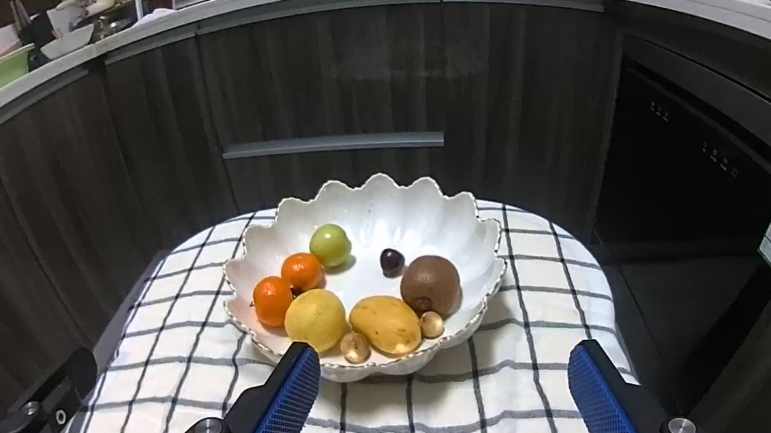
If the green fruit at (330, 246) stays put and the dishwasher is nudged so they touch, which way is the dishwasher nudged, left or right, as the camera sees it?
left

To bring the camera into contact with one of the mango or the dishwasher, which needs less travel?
the mango

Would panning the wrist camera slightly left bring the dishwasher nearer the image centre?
no

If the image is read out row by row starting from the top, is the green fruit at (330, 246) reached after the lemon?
no

